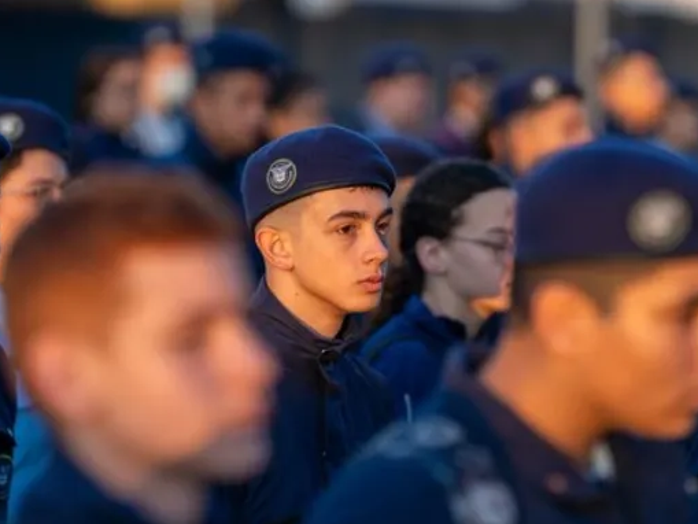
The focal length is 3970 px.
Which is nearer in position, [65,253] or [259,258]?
[65,253]

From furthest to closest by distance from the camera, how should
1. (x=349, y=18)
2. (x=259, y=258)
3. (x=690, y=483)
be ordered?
1. (x=349, y=18)
2. (x=259, y=258)
3. (x=690, y=483)

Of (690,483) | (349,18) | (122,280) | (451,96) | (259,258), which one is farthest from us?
(349,18)

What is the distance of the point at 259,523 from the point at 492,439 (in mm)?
3292

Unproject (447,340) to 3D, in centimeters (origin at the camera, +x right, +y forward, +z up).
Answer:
(30, 1221, -24)

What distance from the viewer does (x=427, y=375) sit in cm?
1171

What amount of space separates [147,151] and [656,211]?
18.0m

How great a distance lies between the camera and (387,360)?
468 inches

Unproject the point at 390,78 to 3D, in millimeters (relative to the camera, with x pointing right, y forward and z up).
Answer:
(290, 28014, 1290)

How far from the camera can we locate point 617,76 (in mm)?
26402

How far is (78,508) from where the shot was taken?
523cm

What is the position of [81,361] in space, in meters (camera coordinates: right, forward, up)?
(-0.35, 5.21, -0.13)

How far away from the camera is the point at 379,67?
28169 millimetres

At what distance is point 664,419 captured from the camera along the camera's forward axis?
6.22 m

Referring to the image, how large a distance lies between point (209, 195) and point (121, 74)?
16.6 meters

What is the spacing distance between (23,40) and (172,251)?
115ft

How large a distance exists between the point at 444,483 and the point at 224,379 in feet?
1.52

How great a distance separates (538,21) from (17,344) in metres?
35.8

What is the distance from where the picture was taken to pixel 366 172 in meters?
11.2

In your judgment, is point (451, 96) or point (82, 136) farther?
point (451, 96)

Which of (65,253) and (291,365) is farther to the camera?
(291,365)

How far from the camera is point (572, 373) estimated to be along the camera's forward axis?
6153 millimetres

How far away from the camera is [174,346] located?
17.1 feet
